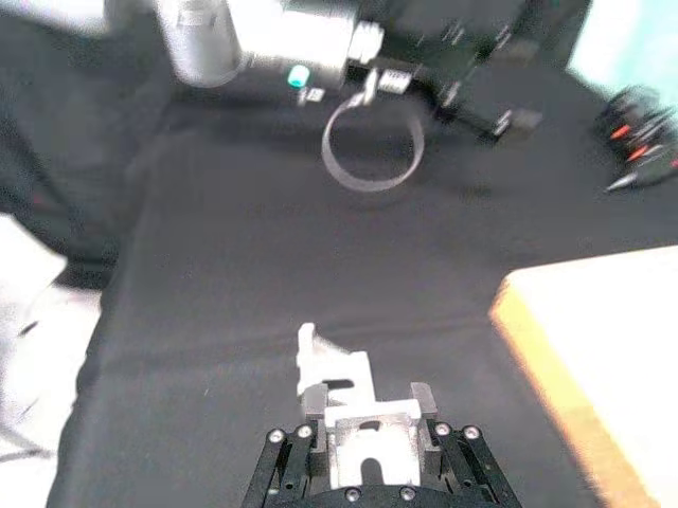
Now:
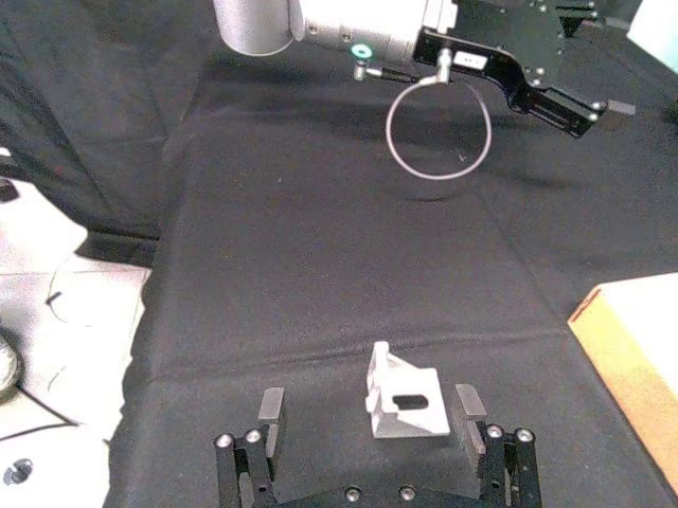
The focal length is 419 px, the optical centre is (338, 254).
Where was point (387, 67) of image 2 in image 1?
[328, 90]
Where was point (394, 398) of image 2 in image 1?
[324, 382]
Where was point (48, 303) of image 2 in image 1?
[23, 334]
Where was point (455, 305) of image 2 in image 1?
[387, 299]
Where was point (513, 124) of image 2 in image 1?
[453, 140]
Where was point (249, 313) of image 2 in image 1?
[197, 311]
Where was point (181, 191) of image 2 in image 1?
[141, 206]
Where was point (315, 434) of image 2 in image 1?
[250, 414]
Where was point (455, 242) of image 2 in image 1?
[391, 245]
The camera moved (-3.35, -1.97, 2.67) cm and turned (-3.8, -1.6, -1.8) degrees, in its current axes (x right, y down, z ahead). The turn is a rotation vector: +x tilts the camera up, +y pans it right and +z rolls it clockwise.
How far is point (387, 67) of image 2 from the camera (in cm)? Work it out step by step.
Match in image 1: (328, 90)
Lens distortion: small
With the camera's turn undone = (328, 90) rotated by (3.8, 1.6, 1.8) degrees = (345, 57)
Disparity in x = 345 - 387 = -42 px
Pixels from centre = 345 - 338 = 7 px
Depth = (focal length × move right - pixels from centre × move ahead) / disparity = (419 × (-3.35) - 7 × 2.67) / (-42) = (-1403.65 - 18.69) / (-42) = -1422.34 / (-42) = 33.9 cm
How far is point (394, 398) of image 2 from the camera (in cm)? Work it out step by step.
Match in image 1: (324, 382)
Lens distortion: small
With the camera's turn undone = (324, 382) rotated by (3.8, 1.6, 1.8) degrees = (332, 352)
Disparity in x = 332 - 394 = -62 px
Pixels from centre = 332 - 338 = -6 px
Depth = (focal length × move right - pixels from centre × move ahead) / disparity = (419 × (-3.35) - (-6) × 2.67) / (-62) = (-1403.65 - (-16.02)) / (-62) = -1387.63 / (-62) = 22.4 cm
